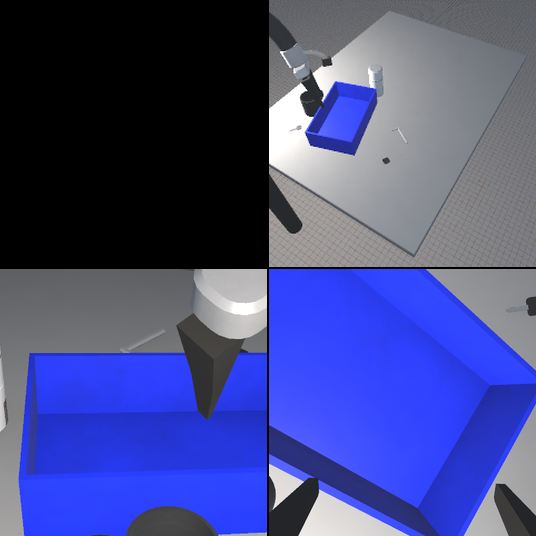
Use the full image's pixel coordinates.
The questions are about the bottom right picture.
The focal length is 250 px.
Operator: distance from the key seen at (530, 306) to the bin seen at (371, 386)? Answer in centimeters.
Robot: 22.0 cm.
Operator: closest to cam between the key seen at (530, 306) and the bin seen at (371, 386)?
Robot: The bin.
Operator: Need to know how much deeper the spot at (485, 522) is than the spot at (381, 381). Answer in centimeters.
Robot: 4.6 cm.
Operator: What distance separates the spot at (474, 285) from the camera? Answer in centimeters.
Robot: 28.5 cm.
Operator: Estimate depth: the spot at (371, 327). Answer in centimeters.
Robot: 25.0 cm.
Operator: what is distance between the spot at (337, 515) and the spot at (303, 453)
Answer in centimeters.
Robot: 8.3 cm.
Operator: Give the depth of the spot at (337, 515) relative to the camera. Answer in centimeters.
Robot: 25.1 cm.
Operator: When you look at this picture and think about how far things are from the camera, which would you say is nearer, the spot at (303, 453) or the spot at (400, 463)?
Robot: The spot at (303, 453).
